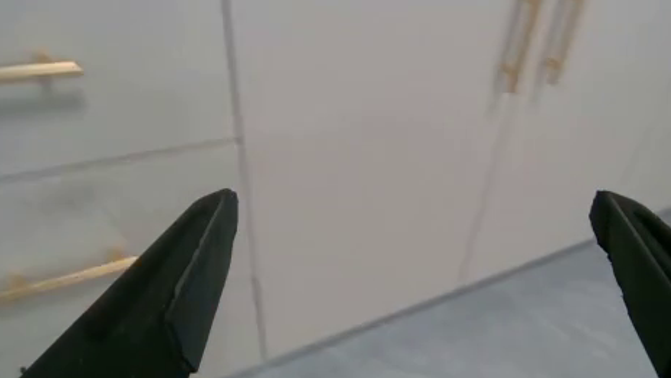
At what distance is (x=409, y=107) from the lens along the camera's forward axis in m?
0.607

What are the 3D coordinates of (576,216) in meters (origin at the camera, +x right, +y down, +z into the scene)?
(0.521, 0.059, 0.981)

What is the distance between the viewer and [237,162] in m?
0.550

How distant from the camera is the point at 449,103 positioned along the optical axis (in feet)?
2.067

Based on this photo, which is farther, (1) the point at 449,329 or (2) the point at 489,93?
(1) the point at 449,329

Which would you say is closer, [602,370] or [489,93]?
[489,93]

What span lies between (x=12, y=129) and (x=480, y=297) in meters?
0.904

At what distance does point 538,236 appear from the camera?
96.2cm

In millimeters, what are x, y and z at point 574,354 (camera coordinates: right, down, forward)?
(512, 354, 955)

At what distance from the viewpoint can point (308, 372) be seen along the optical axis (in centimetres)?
88.9

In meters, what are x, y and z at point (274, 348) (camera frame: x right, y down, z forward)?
(-0.102, 0.263, 0.781)

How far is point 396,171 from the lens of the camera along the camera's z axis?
0.665 meters

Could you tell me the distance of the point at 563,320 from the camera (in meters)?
1.011

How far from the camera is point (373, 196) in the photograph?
2.211ft

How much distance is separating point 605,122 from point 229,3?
0.680 metres

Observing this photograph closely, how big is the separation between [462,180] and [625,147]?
414 mm

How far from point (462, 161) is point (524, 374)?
0.504 m

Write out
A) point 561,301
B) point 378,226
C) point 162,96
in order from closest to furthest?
point 162,96 < point 378,226 < point 561,301

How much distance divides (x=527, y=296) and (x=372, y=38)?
0.779 m

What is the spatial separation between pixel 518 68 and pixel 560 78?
108 millimetres

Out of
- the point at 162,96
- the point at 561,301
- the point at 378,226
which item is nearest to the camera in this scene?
the point at 162,96

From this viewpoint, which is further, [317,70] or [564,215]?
[564,215]

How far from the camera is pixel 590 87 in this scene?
0.735 m
